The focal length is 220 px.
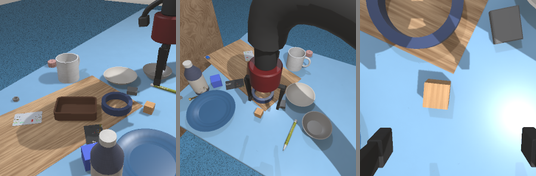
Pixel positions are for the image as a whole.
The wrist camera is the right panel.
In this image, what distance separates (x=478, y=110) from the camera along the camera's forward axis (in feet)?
0.869

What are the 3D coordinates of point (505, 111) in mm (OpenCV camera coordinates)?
(71, 29, 263)

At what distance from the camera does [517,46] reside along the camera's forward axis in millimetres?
248

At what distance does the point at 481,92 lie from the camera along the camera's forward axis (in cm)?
26.0

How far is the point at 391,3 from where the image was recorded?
0.246 m

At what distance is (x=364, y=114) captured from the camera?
0.274 m

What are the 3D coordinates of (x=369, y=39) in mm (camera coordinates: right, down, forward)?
(-91, -57, 256)

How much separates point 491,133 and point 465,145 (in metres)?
0.036

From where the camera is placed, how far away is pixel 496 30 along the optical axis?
23.1 centimetres

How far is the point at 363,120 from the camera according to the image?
0.904 ft

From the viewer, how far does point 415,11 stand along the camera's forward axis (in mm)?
246

